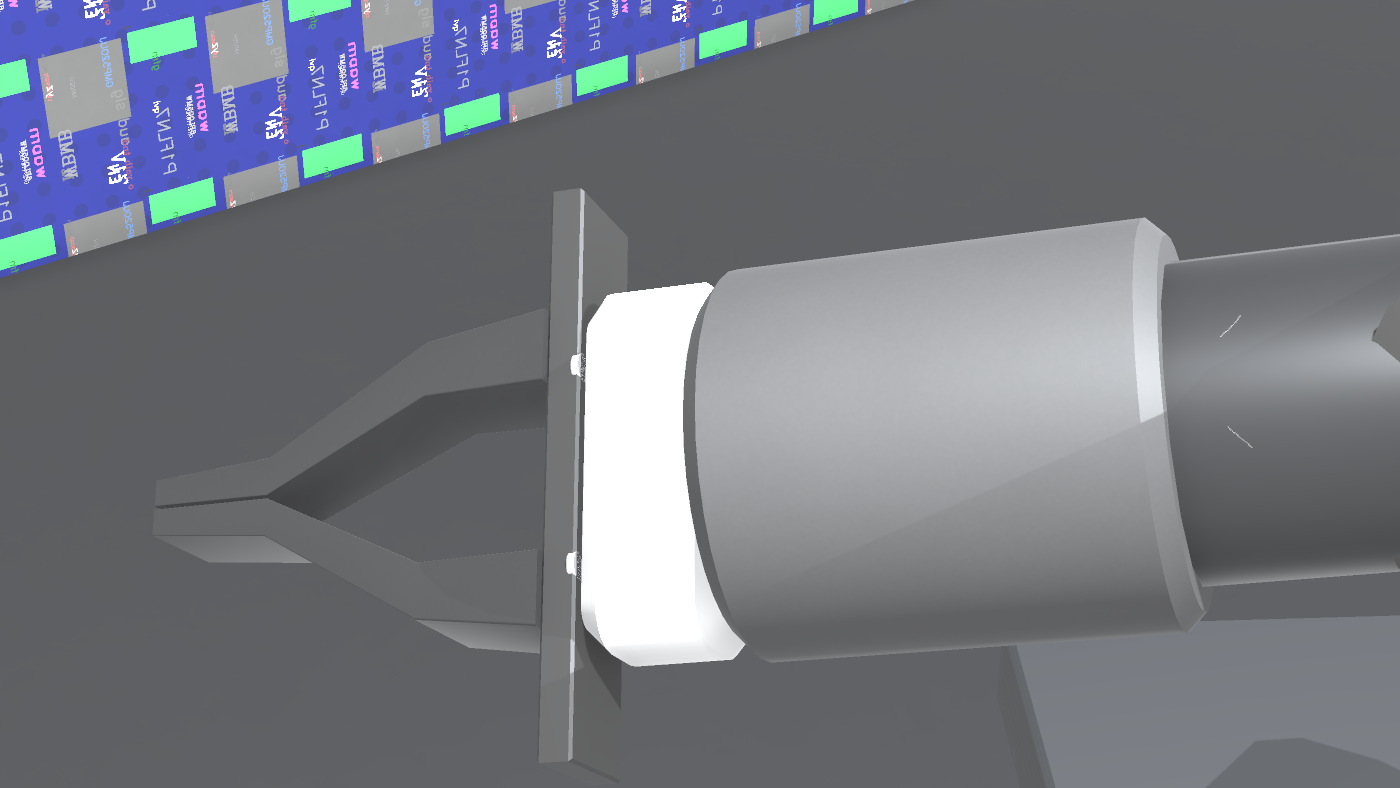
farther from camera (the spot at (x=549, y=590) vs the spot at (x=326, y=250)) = The spot at (x=326, y=250).
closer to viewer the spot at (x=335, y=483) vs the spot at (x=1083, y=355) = The spot at (x=1083, y=355).
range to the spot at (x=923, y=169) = 2.63 m.
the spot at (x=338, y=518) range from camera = 2.02 m.
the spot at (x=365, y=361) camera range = 2.25 m.
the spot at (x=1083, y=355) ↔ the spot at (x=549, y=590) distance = 0.10 m.
